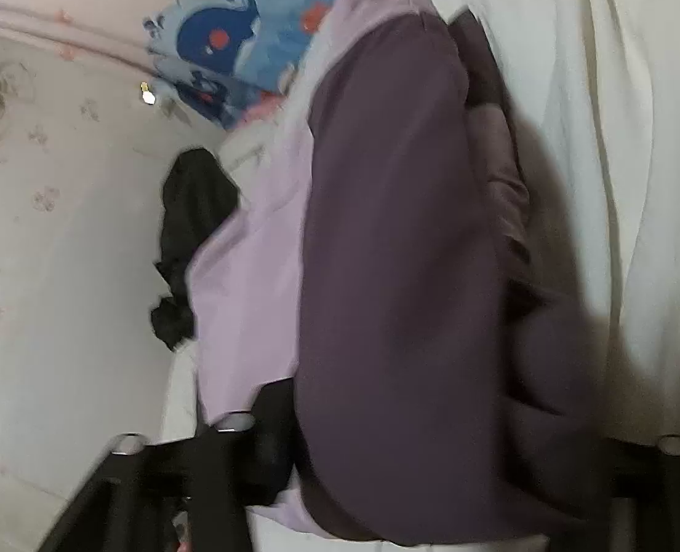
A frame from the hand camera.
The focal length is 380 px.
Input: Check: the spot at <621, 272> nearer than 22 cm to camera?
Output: Yes
